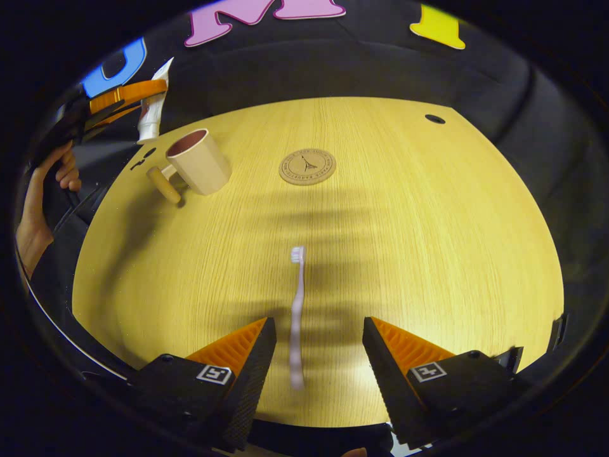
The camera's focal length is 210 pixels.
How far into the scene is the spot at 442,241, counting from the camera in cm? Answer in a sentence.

The distance from the camera to the spot at 442,241 is 20.7 centimetres.

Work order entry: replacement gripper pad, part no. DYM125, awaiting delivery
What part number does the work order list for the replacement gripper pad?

DYM125

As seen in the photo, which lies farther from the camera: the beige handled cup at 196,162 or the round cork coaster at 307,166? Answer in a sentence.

Comparing the beige handled cup at 196,162 with the round cork coaster at 307,166, the object at greater depth is the round cork coaster.

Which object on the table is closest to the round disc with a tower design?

the mug

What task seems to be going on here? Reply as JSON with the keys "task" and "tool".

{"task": "handling items on a table", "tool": "two-fingered gripper"}

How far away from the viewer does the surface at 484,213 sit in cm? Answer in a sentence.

The estimated depth of the surface at 484,213 from the camera is 21.2 centimetres.

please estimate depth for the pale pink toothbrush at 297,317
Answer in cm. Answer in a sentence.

The depth of the pale pink toothbrush at 297,317 is 19.2 centimetres.

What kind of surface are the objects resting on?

a light wooden tabletop

